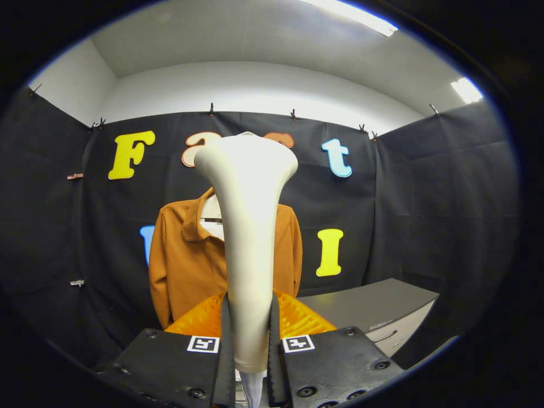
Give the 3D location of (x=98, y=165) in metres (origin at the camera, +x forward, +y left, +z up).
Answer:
(0.697, 0.986, 0.278)

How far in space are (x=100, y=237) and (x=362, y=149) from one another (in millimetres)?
1770

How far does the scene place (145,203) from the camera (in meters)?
0.764

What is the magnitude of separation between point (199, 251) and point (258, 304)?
0.401 meters

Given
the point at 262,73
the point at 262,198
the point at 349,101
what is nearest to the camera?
the point at 262,198

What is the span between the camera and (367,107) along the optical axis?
1.313 m

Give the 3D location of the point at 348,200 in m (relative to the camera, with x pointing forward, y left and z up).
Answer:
(1.088, -0.476, 0.026)

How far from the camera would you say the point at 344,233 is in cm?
106.1

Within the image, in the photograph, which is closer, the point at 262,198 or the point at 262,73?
the point at 262,198

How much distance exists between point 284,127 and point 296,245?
0.848 meters

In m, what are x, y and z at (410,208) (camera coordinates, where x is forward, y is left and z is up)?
(0.926, -0.877, -0.017)

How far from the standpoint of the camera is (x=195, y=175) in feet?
2.853

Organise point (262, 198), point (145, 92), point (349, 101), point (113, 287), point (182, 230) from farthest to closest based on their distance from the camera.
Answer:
point (349, 101) > point (145, 92) > point (113, 287) > point (182, 230) > point (262, 198)

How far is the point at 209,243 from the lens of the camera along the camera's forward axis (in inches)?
17.97

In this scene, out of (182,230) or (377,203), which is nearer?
(182,230)

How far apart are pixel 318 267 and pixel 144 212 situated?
1.004 meters

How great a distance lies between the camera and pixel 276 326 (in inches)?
3.15

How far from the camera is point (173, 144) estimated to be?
2.804 feet

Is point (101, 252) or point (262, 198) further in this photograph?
point (101, 252)

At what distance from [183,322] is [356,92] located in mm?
2019

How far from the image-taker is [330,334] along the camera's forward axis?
0.207ft

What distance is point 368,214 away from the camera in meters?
1.122

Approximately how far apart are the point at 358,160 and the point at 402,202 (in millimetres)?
432
